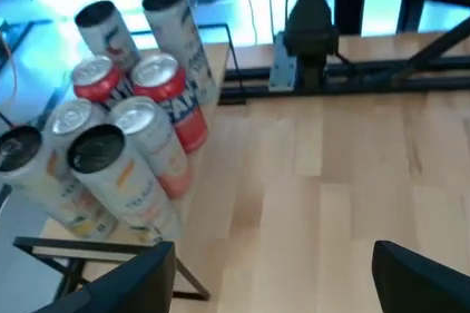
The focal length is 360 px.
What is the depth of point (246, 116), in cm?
71.5
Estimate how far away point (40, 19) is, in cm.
298.0
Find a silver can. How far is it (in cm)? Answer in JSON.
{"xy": [108, 166], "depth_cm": 29.9}
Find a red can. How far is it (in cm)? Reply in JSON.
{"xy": [101, 82], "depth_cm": 42.5}
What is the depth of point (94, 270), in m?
0.594
